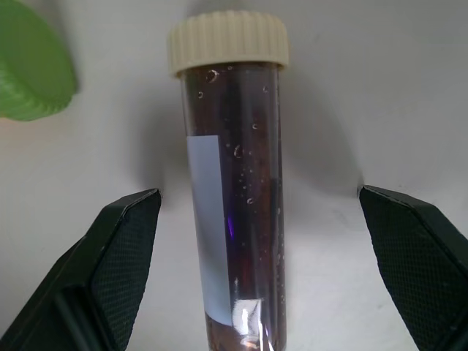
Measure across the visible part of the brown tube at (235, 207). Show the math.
Real size: about 2.7 cm
Endpoints: (194, 209), (282, 205)
Apparent size = sqrt((282 - 194)^2 + (209 - 205)^2) = 88 px
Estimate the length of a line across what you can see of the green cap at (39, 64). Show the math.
Real size: about 3.1 cm
Endpoints: (39, 16), (39, 118)
Apparent size = 118 - 16 = 102 px
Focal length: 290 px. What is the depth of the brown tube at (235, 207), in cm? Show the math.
Depth = focal length * real size / apparent size = 290 * 2.7 / 88 = 8.9 cm
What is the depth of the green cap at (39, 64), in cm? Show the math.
Depth = focal length * real size / apparent size = 290 * 3.1 / 102 = 8.8 cm
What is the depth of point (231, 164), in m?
0.078
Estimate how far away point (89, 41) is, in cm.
10.1
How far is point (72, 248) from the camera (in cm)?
6.4
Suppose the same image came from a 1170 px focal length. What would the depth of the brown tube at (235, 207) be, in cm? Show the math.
Depth = focal length * real size / apparent size = 1170 * 2.7 / 88 = 35.9 cm
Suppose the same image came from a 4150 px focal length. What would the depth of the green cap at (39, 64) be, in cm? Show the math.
Depth = focal length * real size / apparent size = 4150 * 3.1 / 102 = 126.1 cm
